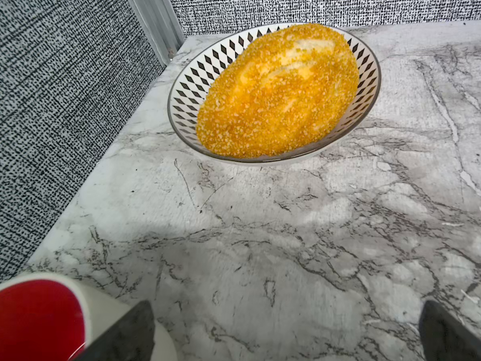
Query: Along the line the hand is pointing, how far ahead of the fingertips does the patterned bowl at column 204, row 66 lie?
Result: Approximately 25.5 cm.
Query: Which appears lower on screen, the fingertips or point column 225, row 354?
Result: Point column 225, row 354.
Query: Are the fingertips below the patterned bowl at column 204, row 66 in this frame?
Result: Yes.
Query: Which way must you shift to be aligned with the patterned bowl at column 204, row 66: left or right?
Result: Left.
